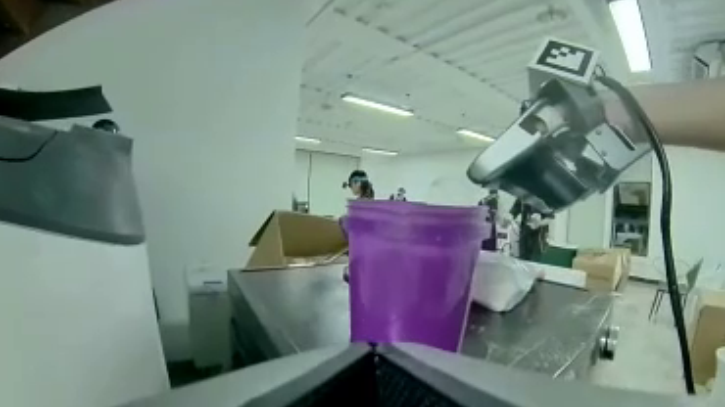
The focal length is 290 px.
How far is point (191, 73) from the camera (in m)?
1.228
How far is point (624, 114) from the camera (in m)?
0.231
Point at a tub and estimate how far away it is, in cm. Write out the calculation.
Pixel: (412, 271)
Edges: (349, 269), (472, 279)
Apparent size = sqrt((472 - 349)**2 + (279 - 269)**2) = 123 px
Physical size ~ 12.7 cm
Depth = focal length * physical size / apparent size = 290 * 12.7 / 123 = 29.9 cm
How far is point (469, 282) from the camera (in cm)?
29.4
